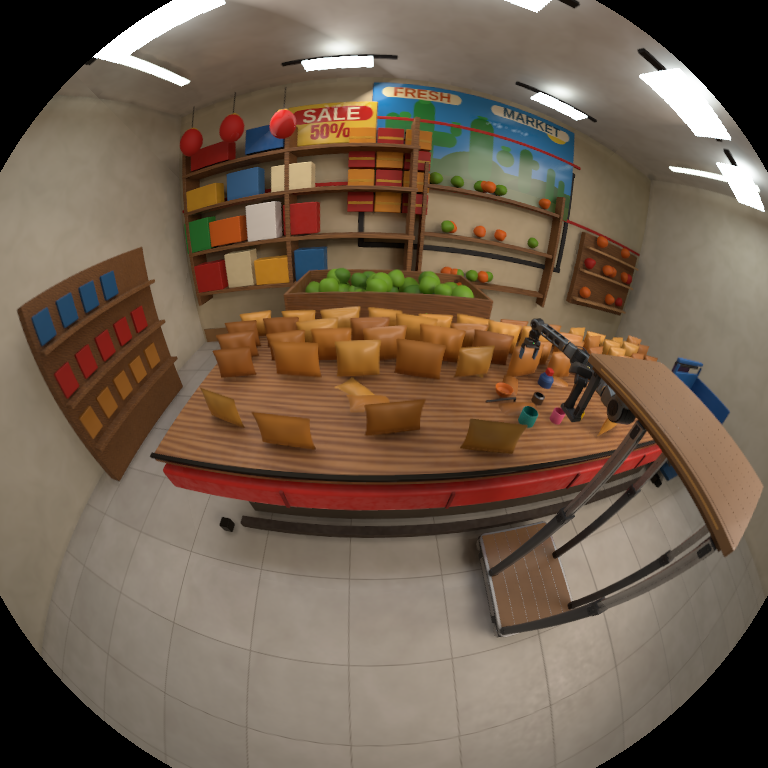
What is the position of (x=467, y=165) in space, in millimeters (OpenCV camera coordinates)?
(1081, -2829, 2477)

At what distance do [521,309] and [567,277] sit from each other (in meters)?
1.052

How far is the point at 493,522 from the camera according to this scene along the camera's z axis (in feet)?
5.314

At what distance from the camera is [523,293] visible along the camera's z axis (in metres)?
3.400

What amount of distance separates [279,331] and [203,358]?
2.594 m

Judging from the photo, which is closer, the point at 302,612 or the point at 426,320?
the point at 302,612

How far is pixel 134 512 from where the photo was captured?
1.380 metres

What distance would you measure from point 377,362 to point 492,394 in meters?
0.744

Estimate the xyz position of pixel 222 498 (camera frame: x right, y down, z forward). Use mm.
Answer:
(-1306, 926, 1722)

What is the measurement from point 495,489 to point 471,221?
3.363 m

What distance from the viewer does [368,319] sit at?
1844mm

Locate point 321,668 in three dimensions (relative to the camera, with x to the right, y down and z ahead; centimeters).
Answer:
(-35.6, 161.8, 83.9)

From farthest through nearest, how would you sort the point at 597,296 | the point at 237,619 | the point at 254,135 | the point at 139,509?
the point at 597,296 → the point at 254,135 → the point at 139,509 → the point at 237,619

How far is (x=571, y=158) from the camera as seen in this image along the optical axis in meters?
2.166

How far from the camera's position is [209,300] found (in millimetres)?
3448

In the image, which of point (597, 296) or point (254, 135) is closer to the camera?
point (254, 135)

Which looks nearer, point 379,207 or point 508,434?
point 508,434

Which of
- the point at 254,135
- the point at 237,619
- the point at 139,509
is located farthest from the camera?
the point at 254,135

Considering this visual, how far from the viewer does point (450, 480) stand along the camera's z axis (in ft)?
3.569

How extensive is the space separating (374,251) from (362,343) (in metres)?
2.308

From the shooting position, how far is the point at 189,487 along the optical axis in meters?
1.059

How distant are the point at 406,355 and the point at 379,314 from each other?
0.593 meters

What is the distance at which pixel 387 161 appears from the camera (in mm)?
2395
